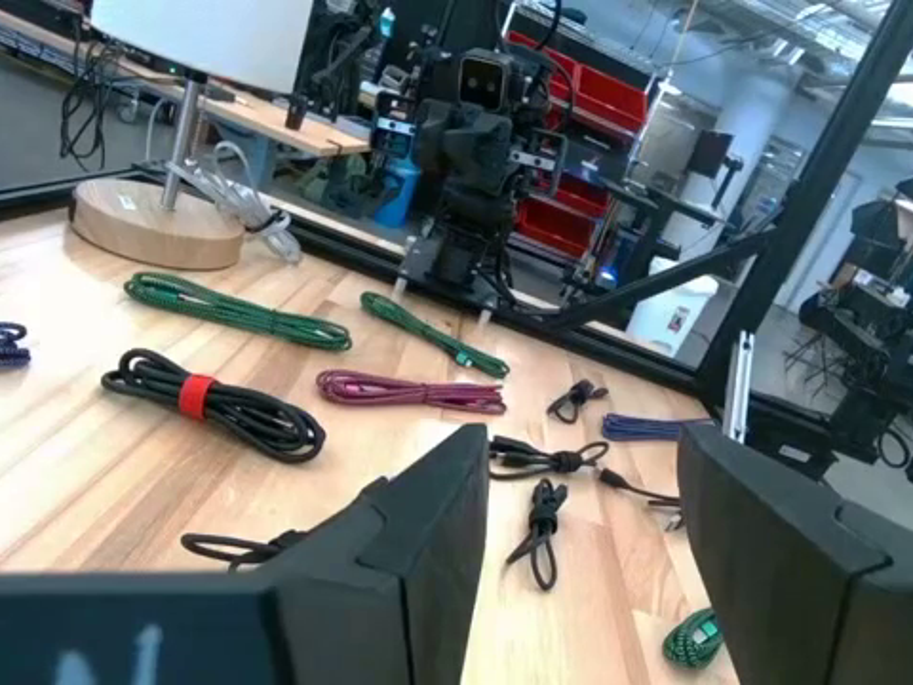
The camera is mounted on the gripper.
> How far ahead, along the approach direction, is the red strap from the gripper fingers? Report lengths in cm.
Moving straight along its axis, the tool tip reaches the level of the red strap after 23.8 cm.
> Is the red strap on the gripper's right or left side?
Measured against the claw, the red strap lies left.
